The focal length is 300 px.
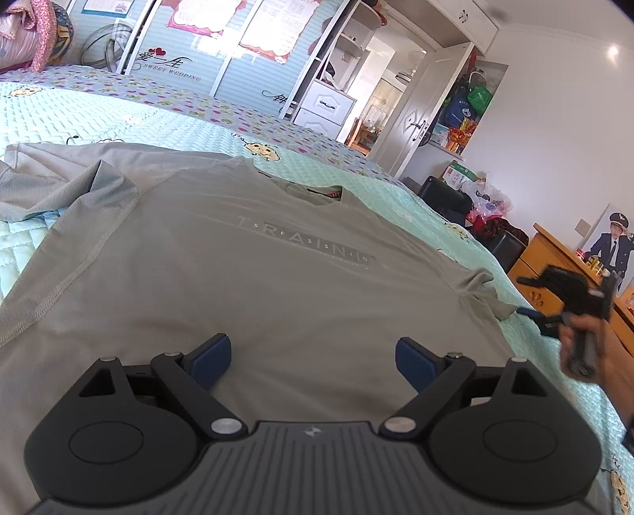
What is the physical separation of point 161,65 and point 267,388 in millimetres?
2223

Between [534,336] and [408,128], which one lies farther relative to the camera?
[408,128]

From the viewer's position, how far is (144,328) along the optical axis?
0.123 meters

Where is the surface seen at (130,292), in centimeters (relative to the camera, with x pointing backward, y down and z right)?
(-13.5, 1.2, -9.6)

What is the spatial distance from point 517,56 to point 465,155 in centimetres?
115.8

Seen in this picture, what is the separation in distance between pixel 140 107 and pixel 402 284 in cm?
56.8

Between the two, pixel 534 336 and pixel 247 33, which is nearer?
pixel 534 336

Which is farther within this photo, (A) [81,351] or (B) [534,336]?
(B) [534,336]

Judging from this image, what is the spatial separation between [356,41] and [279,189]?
8.861ft

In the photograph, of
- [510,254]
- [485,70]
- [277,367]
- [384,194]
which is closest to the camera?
[277,367]

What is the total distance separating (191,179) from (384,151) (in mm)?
2892

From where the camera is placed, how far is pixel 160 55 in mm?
1425

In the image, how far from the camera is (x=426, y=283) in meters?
0.334

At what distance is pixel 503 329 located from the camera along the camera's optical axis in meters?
0.353

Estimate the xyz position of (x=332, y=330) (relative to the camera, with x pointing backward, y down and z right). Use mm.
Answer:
(-186, 39, 13)

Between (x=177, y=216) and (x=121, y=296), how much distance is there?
0.095 m

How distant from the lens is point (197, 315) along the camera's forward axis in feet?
0.477

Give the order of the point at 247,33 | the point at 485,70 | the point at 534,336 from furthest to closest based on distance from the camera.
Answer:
the point at 485,70 > the point at 247,33 > the point at 534,336

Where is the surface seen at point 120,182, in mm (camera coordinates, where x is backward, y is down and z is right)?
(-188, -67, -148)

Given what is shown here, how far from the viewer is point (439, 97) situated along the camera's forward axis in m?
2.033

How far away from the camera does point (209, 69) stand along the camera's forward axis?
1619 mm

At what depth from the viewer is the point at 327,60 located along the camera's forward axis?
1.832m

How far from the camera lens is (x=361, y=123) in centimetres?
450.3
